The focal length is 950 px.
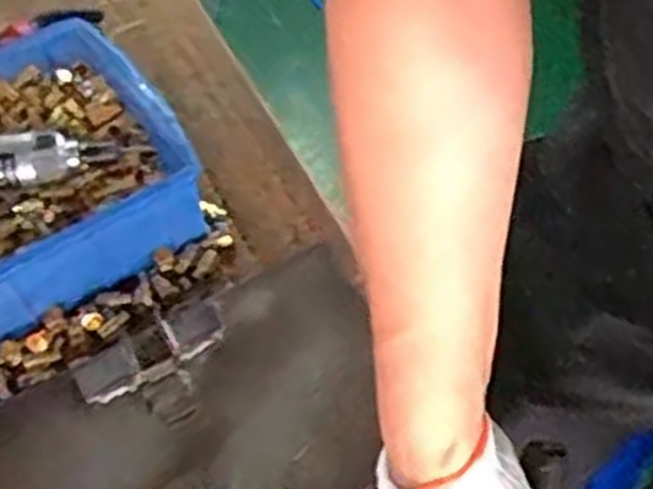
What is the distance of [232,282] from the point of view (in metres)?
0.69

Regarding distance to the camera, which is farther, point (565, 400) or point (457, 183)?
point (565, 400)

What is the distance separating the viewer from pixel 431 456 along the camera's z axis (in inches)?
16.48

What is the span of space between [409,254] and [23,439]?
0.34 metres

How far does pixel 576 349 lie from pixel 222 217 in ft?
0.92

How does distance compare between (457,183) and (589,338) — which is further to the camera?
(589,338)

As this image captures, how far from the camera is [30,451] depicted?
627mm

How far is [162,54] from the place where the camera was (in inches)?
33.38

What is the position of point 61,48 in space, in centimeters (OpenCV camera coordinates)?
(-20.4, -15.4, 75.3)

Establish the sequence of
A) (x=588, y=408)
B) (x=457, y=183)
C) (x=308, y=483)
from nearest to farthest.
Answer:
(x=457, y=183)
(x=308, y=483)
(x=588, y=408)

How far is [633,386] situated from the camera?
0.61 m

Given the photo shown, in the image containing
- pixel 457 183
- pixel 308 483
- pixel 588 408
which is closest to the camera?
pixel 457 183

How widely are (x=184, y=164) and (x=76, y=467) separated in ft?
0.68

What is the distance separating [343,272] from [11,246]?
0.24 metres

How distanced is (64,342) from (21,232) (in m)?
0.09

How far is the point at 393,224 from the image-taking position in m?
0.41

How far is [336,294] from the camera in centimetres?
66.6

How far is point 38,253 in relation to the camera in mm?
635

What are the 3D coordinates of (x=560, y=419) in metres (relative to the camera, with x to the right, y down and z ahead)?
(0.171, 0.128, 0.685)

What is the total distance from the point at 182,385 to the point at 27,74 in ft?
0.93

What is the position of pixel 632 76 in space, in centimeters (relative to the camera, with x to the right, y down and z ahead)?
(12.0, -6.6, 35.9)

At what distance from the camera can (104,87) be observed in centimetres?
73.5

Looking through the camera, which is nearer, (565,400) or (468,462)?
(468,462)
